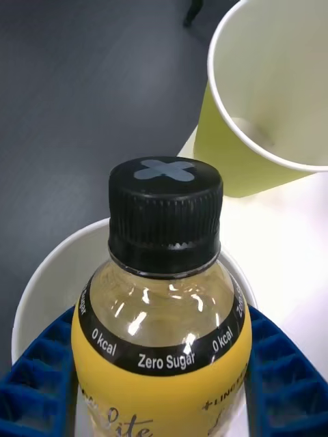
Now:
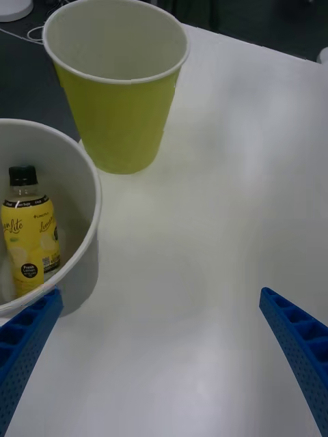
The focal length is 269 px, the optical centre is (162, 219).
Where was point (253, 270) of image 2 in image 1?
out of view
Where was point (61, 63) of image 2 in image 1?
[230, 122]
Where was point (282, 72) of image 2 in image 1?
out of view
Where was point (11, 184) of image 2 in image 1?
[142, 259]
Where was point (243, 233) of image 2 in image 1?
out of view
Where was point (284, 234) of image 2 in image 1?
out of view
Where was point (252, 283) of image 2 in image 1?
out of view
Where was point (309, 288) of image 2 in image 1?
out of view
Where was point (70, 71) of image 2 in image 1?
[240, 138]
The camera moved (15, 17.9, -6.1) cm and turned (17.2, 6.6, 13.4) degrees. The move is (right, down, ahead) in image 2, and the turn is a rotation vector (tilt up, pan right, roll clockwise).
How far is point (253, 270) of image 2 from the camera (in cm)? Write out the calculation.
In image 1: out of view, so can't triangulate
Depth ~ 48.8 cm
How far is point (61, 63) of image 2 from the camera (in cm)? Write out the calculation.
In image 1: (230, 122)
Lens distortion: small
With the camera's turn undone = (230, 122) rotated by (-17.2, -6.6, -13.4) degrees = (181, 199)
Disparity in y = 199 - 63 = 136 px
Pixels from centre = 199 - 219 = -20 px
Depth = (focal length * move down - pixels from centre * move ahead) / disparity = (269 * 17.9 - (-20) * (-6.1)) / 136 = (4815.1 - 122) / 136 = 4693.1 / 136 = 34.5 cm
